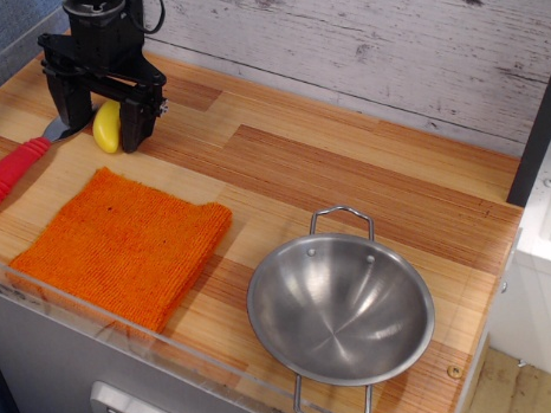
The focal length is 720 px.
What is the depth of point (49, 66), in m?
0.519
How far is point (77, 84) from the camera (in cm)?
51.6
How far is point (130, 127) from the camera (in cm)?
50.0
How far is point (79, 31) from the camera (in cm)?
47.2
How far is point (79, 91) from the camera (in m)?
0.533
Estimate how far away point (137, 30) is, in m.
0.498
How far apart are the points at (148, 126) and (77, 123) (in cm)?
5.9
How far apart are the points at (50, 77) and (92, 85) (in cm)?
3.2
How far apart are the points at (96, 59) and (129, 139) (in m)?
0.061
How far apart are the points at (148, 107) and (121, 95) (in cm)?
2.3
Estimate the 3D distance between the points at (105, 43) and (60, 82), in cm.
5.8
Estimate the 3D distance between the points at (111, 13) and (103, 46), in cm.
2.5
